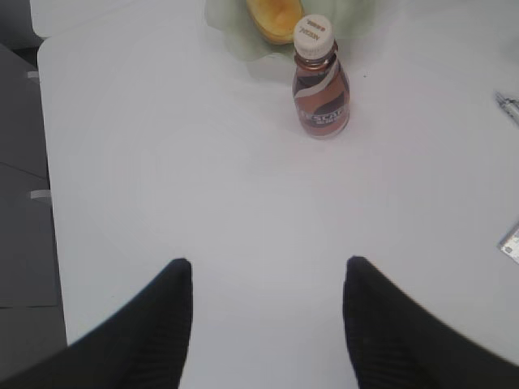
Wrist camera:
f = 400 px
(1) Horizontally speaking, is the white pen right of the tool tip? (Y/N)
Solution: Y.
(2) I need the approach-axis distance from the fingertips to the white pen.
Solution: 33.1 cm in the pointing direction.
